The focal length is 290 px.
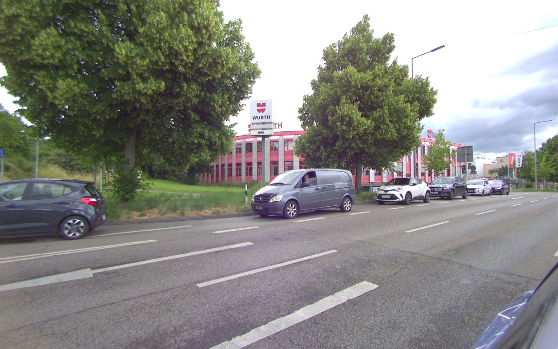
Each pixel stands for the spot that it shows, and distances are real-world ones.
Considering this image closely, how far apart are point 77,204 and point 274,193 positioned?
590 centimetres

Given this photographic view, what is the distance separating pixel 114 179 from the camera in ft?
36.5

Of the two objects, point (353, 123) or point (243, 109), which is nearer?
point (243, 109)

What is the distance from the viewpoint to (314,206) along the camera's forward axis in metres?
11.2

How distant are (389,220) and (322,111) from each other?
11212 mm

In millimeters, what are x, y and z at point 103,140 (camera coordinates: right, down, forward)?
(-6935, -1200, 11681)

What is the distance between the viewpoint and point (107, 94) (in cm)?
1027

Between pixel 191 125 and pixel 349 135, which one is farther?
pixel 349 135

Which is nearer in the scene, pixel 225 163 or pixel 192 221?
pixel 192 221

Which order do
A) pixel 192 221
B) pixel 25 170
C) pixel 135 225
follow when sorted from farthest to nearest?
pixel 25 170 → pixel 192 221 → pixel 135 225

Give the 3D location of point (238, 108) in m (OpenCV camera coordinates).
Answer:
(-1.56, -2.59, 12.32)

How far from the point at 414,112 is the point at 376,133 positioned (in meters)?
2.83

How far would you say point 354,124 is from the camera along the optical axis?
52.5ft

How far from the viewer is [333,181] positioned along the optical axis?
11.9 meters

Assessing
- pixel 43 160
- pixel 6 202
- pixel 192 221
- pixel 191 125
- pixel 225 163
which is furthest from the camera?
pixel 225 163

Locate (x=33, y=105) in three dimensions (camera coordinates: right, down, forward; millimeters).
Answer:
(-8843, -2310, 10547)

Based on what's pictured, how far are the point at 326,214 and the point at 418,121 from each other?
1432cm

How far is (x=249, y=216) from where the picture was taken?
11514mm

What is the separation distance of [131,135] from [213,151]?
341cm

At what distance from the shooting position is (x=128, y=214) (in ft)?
34.3

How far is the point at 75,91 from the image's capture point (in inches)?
349

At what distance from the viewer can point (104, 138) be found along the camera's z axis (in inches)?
445

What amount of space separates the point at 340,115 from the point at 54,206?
13.8 metres
